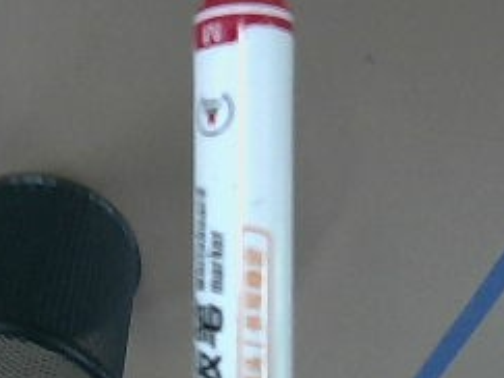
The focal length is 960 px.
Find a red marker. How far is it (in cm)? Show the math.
Pixel: (243, 23)
Edges: (196, 368), (291, 368)
Span in the image = 291 − 196 = 95 px
True span ≈ 1.3 cm
Depth = focal length × true span / span in the image = 960 × 1.3 / 95 = 13.1 cm
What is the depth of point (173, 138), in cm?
36.3
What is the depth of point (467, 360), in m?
0.425
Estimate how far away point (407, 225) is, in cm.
38.3
